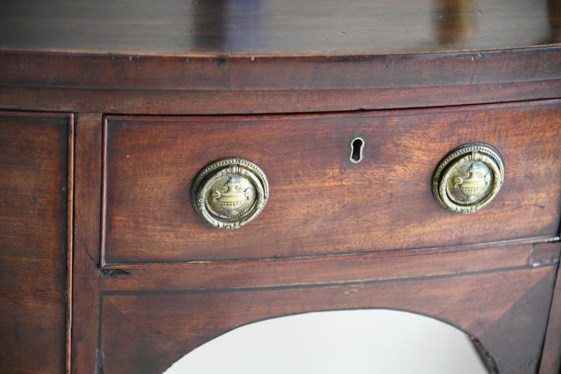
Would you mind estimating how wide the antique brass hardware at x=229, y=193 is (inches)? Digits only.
2.3
